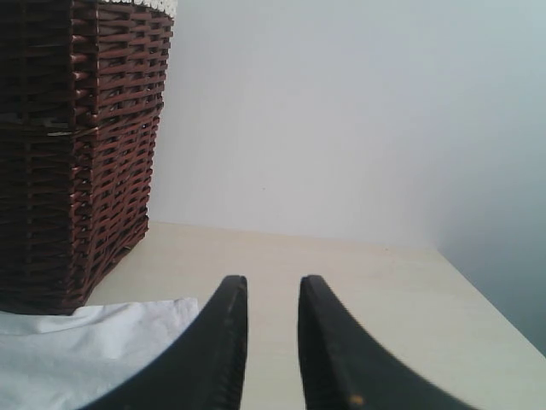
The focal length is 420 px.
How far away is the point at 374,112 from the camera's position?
633mm

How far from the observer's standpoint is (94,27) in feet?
1.125

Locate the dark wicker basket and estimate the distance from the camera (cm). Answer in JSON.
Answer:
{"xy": [77, 153], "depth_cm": 37.7}

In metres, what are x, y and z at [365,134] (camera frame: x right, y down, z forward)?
(0.144, -0.083, 0.645)

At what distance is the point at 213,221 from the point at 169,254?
0.397ft

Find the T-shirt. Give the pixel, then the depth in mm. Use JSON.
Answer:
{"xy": [95, 342], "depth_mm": 405}

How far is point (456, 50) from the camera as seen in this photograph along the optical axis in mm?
604

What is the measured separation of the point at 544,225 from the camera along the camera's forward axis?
0.713m

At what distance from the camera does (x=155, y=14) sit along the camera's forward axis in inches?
17.86

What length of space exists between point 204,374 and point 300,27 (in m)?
0.576

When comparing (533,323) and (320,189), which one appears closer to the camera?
(320,189)

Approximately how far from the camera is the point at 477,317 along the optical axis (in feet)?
1.822

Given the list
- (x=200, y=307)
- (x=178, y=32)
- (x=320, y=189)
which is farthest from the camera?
(x=320, y=189)

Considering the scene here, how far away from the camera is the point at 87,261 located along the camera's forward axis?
1.433 feet

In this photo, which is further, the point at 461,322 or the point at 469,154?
the point at 469,154

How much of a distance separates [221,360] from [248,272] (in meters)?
0.504

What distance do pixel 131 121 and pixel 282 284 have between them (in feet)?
0.917

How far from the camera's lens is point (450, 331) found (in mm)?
515

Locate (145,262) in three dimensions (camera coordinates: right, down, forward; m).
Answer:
(-0.166, 0.097, 0.555)
